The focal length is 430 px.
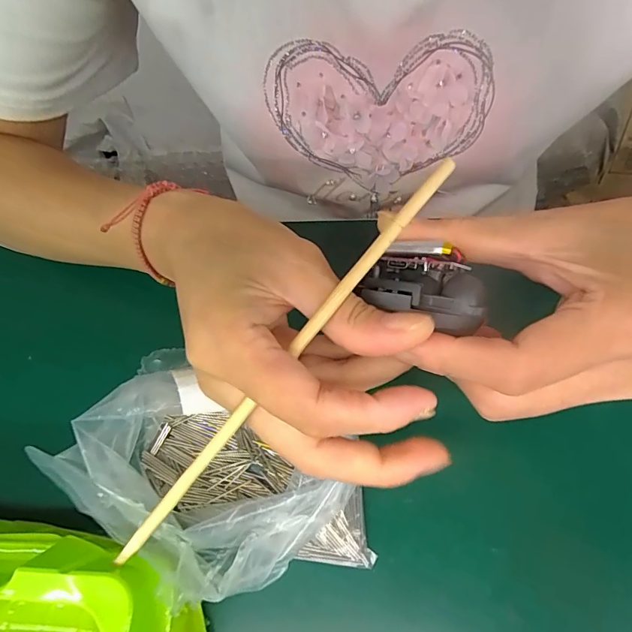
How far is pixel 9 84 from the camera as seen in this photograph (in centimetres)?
23.6

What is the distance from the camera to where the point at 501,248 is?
0.167m

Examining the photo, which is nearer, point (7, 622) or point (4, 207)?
point (7, 622)

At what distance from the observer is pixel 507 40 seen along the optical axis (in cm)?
21.4

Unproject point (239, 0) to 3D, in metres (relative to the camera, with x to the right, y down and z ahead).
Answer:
(-0.037, -0.152, 0.206)

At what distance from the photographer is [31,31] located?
0.709ft

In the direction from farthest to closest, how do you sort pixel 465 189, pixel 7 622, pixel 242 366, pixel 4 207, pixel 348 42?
1. pixel 465 189
2. pixel 4 207
3. pixel 348 42
4. pixel 7 622
5. pixel 242 366

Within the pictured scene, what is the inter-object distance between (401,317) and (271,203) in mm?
276

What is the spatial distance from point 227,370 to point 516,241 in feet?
0.391

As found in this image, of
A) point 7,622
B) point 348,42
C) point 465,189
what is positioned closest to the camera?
point 7,622

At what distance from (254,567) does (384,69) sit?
0.243 meters

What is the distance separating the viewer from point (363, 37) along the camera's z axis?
20.9 centimetres

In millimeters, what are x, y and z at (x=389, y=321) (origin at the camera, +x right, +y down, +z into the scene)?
(25, 2, 148)

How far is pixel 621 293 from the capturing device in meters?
0.136

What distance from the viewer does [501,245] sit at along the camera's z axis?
0.167m

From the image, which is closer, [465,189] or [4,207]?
[4,207]

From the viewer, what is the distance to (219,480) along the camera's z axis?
0.215 m

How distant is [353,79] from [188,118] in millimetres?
716

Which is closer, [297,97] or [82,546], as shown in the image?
[82,546]

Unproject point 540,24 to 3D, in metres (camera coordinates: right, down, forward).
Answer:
(0.109, -0.142, 0.208)

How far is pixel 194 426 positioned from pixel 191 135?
0.770m

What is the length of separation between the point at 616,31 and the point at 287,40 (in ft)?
0.537

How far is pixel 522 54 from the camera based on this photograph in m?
0.219
